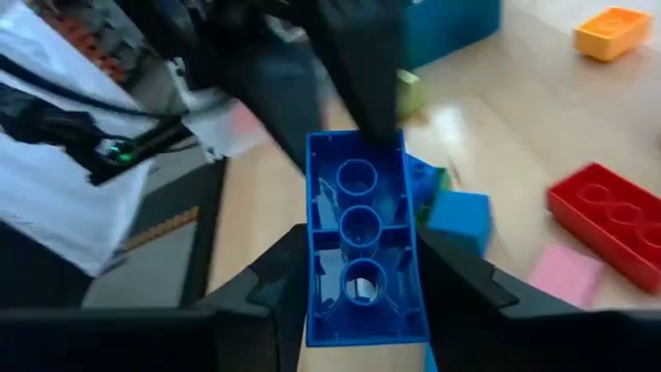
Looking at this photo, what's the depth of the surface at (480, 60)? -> Roughly 328 mm.
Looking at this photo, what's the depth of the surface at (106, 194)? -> Roughly 2161 mm.
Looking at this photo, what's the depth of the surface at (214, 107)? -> Roughly 408 mm.
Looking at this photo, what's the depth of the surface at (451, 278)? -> Roughly 77 mm.
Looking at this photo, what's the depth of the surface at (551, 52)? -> Roughly 291 mm.
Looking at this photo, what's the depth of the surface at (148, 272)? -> Roughly 1563 mm.
